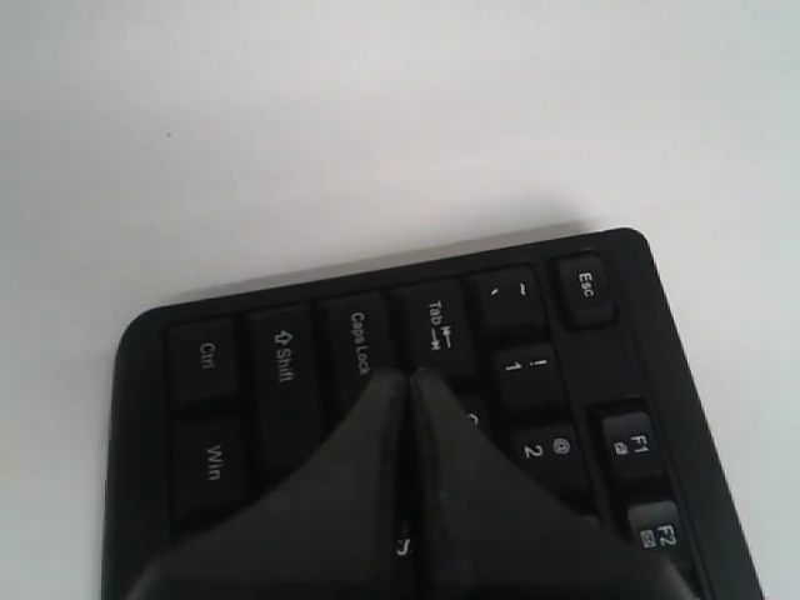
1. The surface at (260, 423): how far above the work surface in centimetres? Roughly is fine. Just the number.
2
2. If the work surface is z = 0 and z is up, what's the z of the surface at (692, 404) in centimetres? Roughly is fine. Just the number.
2
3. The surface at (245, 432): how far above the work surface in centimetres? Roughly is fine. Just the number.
2
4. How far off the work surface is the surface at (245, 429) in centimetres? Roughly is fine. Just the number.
2
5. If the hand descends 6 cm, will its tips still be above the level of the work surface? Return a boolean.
False
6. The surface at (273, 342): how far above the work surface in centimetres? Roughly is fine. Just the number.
2
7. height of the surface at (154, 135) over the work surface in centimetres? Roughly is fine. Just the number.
0
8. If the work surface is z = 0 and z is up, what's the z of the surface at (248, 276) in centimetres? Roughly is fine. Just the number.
0
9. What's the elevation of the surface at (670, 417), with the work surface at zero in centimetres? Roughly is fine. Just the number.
2
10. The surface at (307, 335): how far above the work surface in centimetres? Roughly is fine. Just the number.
2
